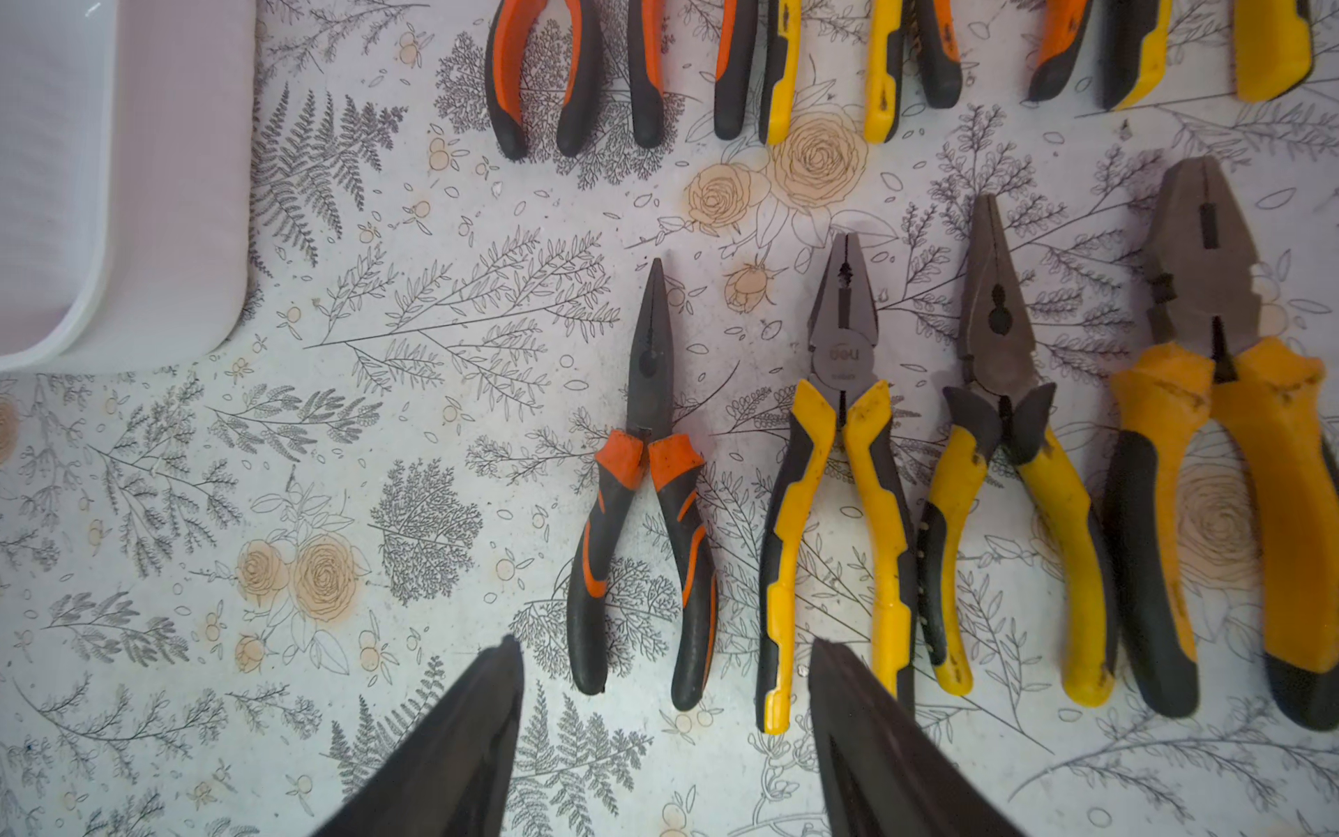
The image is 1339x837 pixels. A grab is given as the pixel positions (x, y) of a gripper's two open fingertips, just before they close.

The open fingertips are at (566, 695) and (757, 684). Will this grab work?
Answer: No

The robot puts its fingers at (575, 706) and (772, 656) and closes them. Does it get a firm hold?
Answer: No

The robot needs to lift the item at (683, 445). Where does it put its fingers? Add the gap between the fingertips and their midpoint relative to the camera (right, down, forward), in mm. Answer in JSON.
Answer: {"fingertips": [[582, 472], [730, 474]], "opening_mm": 63, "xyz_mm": [-2, 24, 194]}

